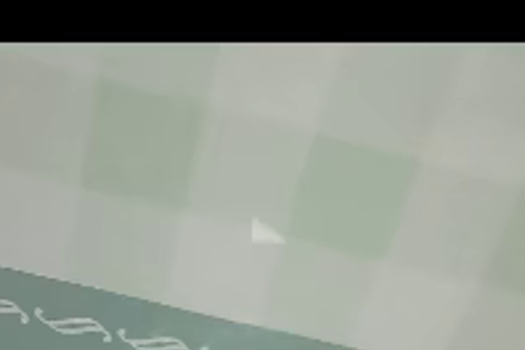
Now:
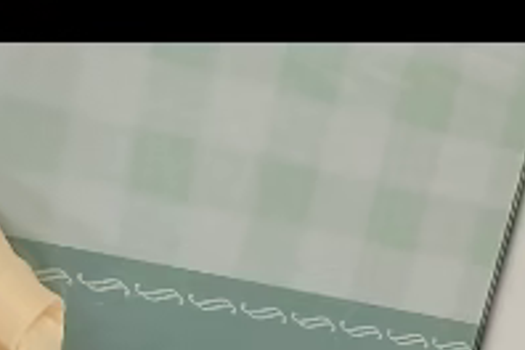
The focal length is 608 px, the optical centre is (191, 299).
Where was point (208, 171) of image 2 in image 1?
[418, 210]
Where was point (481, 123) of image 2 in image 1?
out of view
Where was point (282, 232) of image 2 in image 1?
out of view
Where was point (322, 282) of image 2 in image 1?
out of view
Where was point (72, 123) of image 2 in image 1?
[205, 127]
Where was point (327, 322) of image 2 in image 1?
out of view
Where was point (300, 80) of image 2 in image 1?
out of view
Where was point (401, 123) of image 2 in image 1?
out of view
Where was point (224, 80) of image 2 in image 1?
out of view
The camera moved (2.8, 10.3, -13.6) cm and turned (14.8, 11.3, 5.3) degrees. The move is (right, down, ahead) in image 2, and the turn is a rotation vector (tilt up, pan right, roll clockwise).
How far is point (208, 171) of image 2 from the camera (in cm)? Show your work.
Same point in image 1: (418, 210)
Lens distortion: small
With the camera's turn undone = (418, 210) rotated by (-14.8, -11.3, -5.3) degrees = (286, 355)
Disparity in y = 355 − 171 = 184 px
Pixels from centre = 355 − 299 = 56 px
Depth = (focal length × move down − pixels from centre × move ahead) / disparity = (608 × 10.3 − 56 × (-13.6)) / 184 = (6262.4 − (-761.6)) / 184 = 7024 / 184 = 38.2 cm
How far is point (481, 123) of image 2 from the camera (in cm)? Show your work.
Same point in image 1: out of view, so can't triangulate
Depth ≈ 40.2 cm
